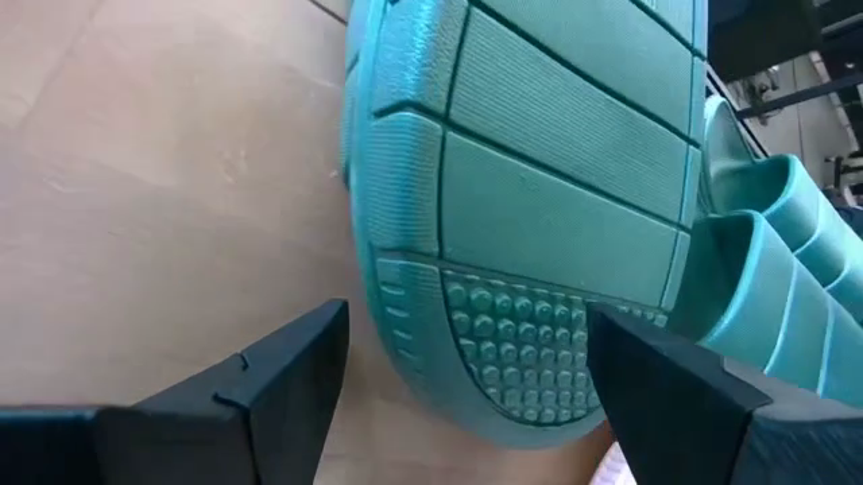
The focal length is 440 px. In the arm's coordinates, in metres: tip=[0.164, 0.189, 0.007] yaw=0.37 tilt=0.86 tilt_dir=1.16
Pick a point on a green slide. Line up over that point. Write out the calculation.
Green slide: pixel (541, 202)
Where the gripper would land: (475, 322)
Gap right in the image ≈ -0.002 m
Gap up in the image ≈ 0.024 m
Image right, in the arm's axes = (cos(yaw), sin(yaw)) = (cos(0.37), sin(0.37)) = (0.932, 0.362)
Image up, in the arm's axes = (-sin(yaw), cos(yaw)) = (-0.362, 0.932)
Move = gap right * image right + gap up * image up = -0.002 * (0.932, 0.362) + 0.024 * (-0.362, 0.932) = (-0.011, 0.022) m
Target = tip + move = (0.164, 0.189) + (-0.011, 0.022) = (0.153, 0.211) m
Distance to move = sqrt((-0.011)^2 + 0.022^2) = 0.025 m
Lined up before moving (within 0.02 m)? 0.025 >= 0.02, so no
